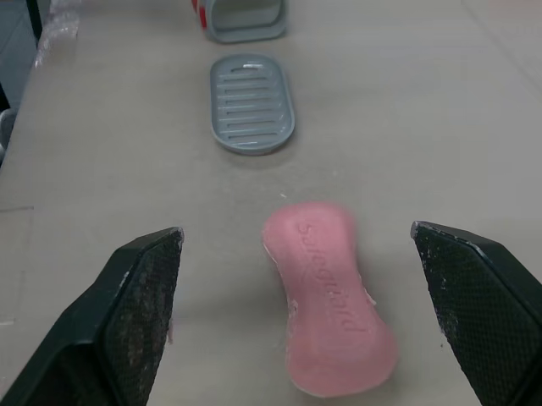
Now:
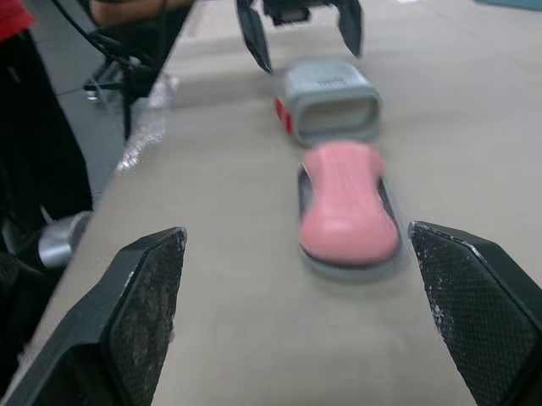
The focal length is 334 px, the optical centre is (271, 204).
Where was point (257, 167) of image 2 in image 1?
[176, 62]
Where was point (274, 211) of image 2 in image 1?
[191, 103]
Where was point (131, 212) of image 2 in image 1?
[56, 106]
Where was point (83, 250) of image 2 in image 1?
[13, 142]
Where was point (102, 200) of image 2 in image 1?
[22, 94]
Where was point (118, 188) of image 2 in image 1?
[38, 83]
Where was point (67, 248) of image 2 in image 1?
out of view
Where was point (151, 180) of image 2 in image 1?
[71, 75]
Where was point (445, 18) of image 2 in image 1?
out of view
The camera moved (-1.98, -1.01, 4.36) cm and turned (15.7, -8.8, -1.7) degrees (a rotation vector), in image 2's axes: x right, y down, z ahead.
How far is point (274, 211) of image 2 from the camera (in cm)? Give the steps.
Match in image 1: (191, 103)
Lens distortion: small
With the camera's turn undone = (191, 103) rotated by (-15.7, 8.8, 1.7) degrees = (248, 197)
Shift in x = 248 - 274 = -26 px
Pixels from centre = 248 - 271 = -23 px
Depth = (focal length * move right - pixels from centre * move ahead) / shift = (334 * (-1.98) - (-23) * 4.36) / (-26) = (-661.32 - (-100.28)) / (-26) = -561.04 / (-26) = 21.6 cm
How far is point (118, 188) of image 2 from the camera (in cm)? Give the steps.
Match in image 1: (38, 83)
Lens distortion: small
With the camera's turn undone = (38, 83) rotated by (-15.7, 8.8, 1.7) degrees = (120, 180)
Shift in y = 180 - 188 = -8 px, too small to triangulate
Depth by eye: about 23.9 cm
